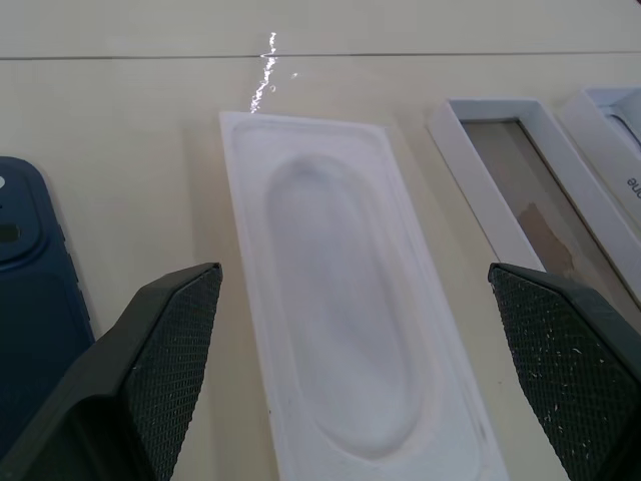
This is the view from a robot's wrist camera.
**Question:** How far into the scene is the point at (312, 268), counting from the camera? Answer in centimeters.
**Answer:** The camera is 18 cm from the point at (312, 268).

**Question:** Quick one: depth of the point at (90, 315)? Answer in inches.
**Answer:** The point at (90, 315) sits about 6 in away.

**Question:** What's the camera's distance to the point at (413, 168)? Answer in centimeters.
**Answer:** I'd estimate 24 cm.

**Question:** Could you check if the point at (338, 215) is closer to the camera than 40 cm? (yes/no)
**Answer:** Yes

